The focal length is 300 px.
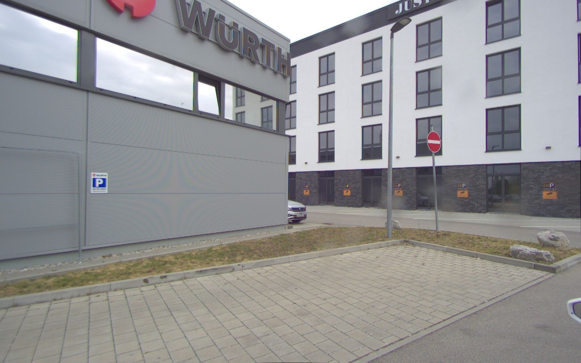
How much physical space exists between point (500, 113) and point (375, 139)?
797cm

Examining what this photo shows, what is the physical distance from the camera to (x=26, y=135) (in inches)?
205

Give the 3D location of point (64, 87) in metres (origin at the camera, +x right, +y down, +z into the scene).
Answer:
(-4.32, -1.75, 5.63)

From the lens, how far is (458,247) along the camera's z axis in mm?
6637

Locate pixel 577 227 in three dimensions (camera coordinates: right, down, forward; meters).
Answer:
(10.38, 1.53, 10.86)

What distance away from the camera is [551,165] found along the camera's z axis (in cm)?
1614

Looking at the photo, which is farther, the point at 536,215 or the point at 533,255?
the point at 536,215

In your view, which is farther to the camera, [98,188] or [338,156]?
[338,156]

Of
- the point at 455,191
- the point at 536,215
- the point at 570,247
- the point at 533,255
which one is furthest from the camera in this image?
the point at 455,191

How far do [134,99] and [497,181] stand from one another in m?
19.5

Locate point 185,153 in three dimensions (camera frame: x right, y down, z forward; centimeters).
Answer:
(-271, -74, 757)

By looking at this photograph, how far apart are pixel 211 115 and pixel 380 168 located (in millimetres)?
16394

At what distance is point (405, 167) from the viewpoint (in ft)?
69.0

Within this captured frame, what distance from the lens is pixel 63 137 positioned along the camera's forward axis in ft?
18.4

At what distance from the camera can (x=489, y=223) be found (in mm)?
11896

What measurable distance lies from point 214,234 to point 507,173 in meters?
17.5

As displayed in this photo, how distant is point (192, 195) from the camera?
307 inches

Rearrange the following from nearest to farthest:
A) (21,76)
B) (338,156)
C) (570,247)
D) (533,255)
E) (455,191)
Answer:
(21,76) → (533,255) → (570,247) → (455,191) → (338,156)

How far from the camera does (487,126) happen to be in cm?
1823

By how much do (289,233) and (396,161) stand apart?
1516 cm

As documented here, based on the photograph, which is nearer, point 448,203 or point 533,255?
point 533,255

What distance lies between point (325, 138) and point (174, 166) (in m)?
19.2

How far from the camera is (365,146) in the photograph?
23.4 meters
